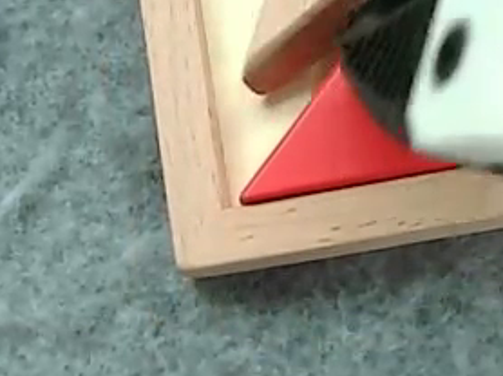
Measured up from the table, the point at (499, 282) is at 0.0 cm.
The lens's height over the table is 13.7 cm.
